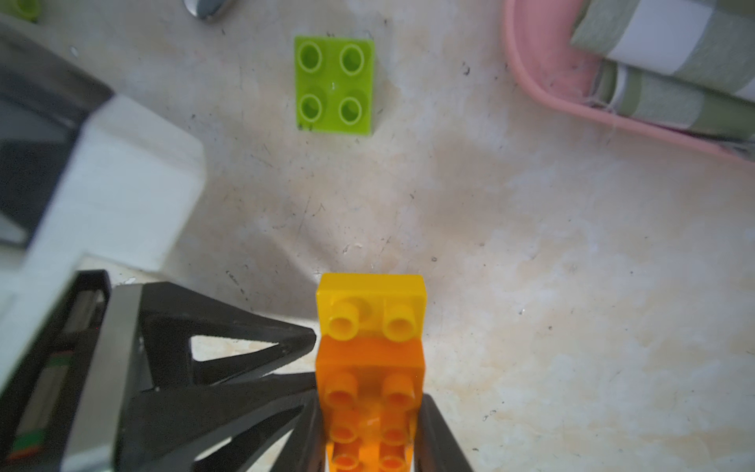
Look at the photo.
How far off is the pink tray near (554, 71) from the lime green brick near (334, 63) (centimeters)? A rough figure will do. Close to 9 cm.
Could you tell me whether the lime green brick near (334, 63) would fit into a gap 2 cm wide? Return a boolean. False
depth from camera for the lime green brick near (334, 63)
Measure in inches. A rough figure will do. 4 in, roughly.
